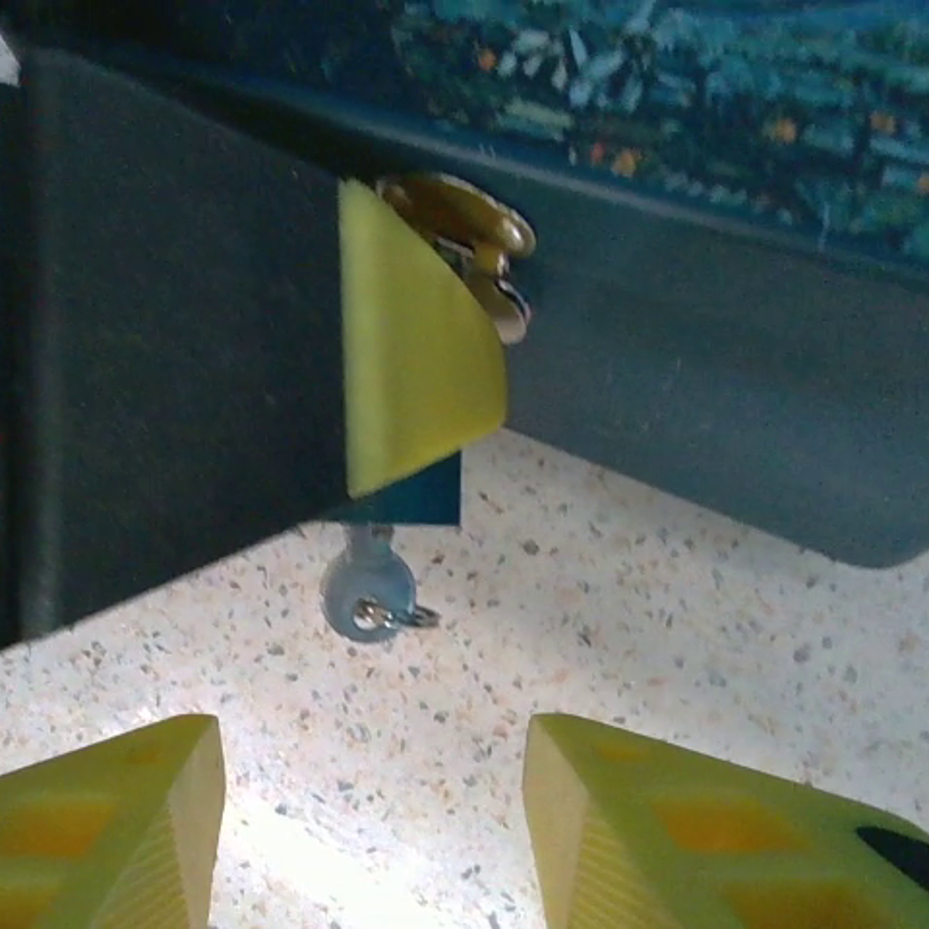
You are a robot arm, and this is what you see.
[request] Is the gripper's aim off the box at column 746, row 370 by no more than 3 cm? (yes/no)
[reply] no
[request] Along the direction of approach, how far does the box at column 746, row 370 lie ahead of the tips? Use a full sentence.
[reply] Ignoring sideways offset, the box at column 746, row 370 is ahead of the fingertips along the gripper's pointing direction by 3.3 cm.
